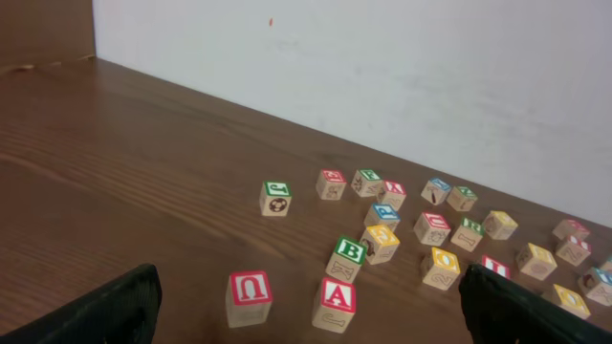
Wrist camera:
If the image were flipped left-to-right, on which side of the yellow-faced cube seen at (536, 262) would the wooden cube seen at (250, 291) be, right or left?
Right.
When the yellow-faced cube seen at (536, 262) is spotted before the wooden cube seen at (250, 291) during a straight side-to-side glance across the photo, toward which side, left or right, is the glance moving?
Left.
